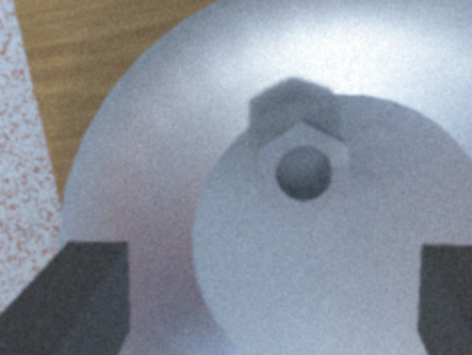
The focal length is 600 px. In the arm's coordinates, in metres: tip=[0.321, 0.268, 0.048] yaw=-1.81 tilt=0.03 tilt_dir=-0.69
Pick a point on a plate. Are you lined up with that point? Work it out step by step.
Plate: at (343, 283)
Going straight down, the gripper lands at: (273, 185)
Offset right in the image ≈ 0.028 m
Offset up in the image ≈ -0.044 m
Image right, in the arm's axes = (cos(yaw), sin(yaw)) = (cos(-1.81), sin(-1.81)) = (-0.237, -0.972)
Image up, in the arm's axes = (-sin(yaw), cos(yaw)) = (0.972, -0.237)
Move = offset right · image right + offset up · image up = 0.028 · (-0.237, -0.972) + (-0.044) · (0.972, -0.237) = (-0.049, -0.017) m
Goal = tip + move = (0.321, 0.268) + (-0.049, -0.017) = (0.272, 0.251) m
Length of the move = √((-0.049)² + (-0.017)²) = 0.052 m
Lined up (within 0.02 m)? 0.052 ≥ 0.02, so no
